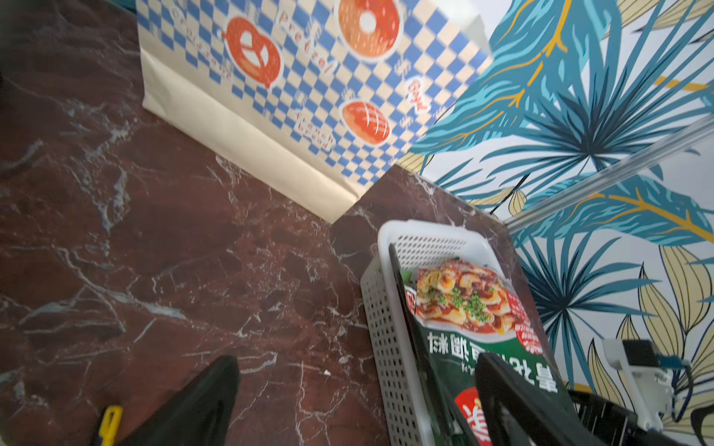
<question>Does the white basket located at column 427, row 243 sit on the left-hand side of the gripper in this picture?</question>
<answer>No</answer>
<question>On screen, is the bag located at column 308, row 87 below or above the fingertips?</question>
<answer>Above</answer>
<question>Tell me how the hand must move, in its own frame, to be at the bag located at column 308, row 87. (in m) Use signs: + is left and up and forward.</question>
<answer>0.044, 0.088, 0.197</answer>
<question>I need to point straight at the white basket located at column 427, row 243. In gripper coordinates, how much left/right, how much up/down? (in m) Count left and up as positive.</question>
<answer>-0.102, -0.099</answer>
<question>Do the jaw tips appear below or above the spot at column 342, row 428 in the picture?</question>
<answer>Above</answer>
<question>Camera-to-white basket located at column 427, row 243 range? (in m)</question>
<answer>0.357</answer>
